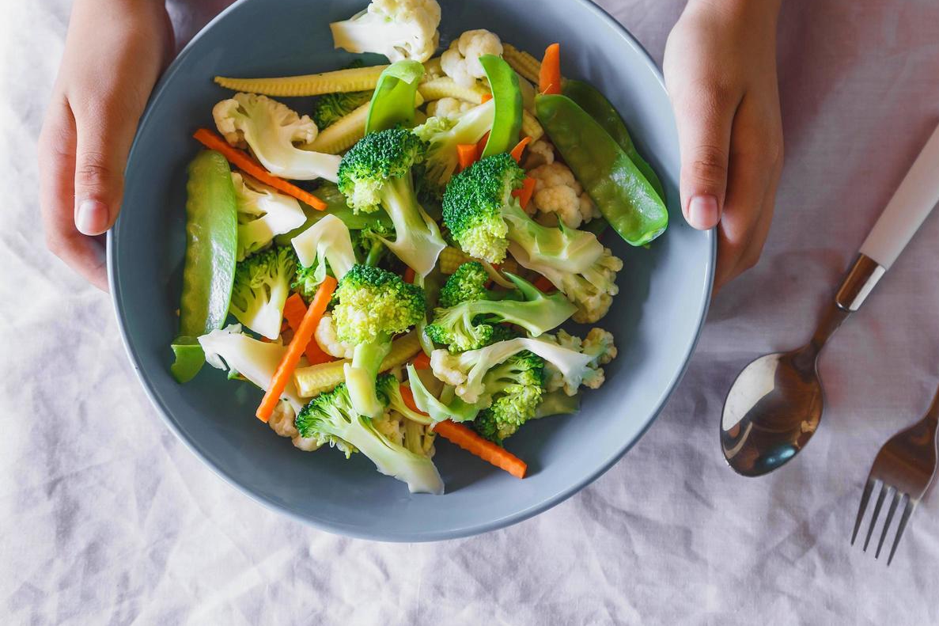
Q: Give me the width of the green vegetable at pixel x=205, y=259, please.
A: approximately 18 millimetres
Q: Measure the green vegetable at pixel x=205, y=259 for me, longest side.
A: approximately 89 millimetres
Q: What's the depth of the broccoli floret at pixel x=526, y=238 in this frame?
A: approximately 435 millimetres
Q: Give the depth of the green vegetable at pixel x=205, y=259 relative to the camera.
A: approximately 441 millimetres
